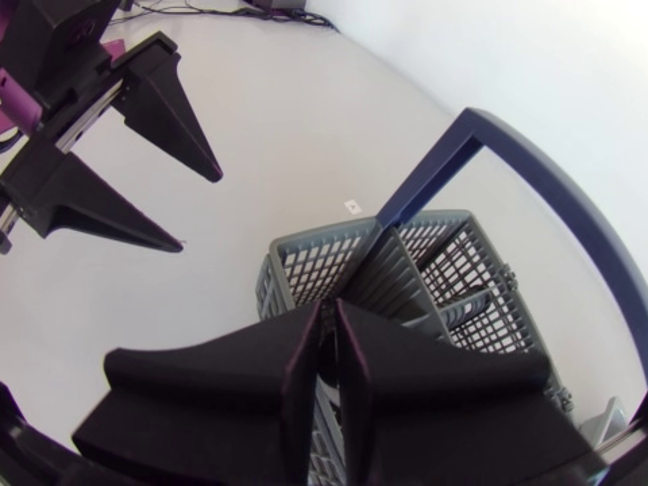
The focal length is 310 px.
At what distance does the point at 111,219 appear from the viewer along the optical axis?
0.365ft

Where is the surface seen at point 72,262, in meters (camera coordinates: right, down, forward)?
(-0.238, 0.022, 0.218)

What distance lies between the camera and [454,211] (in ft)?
0.661

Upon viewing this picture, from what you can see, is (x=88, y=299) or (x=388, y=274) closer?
(x=388, y=274)

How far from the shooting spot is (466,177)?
1.472ft

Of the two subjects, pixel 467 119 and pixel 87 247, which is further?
pixel 87 247

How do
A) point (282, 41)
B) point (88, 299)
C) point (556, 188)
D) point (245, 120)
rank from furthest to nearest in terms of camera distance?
1. point (282, 41)
2. point (245, 120)
3. point (88, 299)
4. point (556, 188)

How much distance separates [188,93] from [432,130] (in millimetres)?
420

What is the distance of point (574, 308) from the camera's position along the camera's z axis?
1.170ft

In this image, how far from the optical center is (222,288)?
253 mm

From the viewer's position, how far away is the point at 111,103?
0.443 feet

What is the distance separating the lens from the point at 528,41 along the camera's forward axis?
370 millimetres

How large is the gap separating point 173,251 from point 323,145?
0.965 feet

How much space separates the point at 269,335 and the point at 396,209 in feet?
0.383

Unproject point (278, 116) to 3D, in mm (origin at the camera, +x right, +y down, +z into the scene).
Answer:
(-65, -178, 407)

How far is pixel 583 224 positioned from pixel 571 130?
1.704 feet

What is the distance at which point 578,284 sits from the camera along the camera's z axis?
39.1cm

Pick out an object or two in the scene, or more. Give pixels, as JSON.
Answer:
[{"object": "basket", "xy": [452, 277]}]
